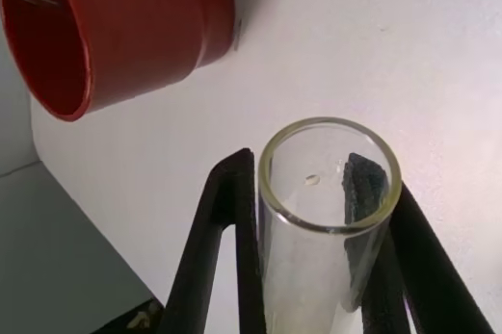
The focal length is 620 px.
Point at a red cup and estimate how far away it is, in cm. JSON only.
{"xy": [136, 29], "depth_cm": 27.4}
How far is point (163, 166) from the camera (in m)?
0.431
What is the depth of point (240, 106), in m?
0.345
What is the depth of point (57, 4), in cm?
32.1
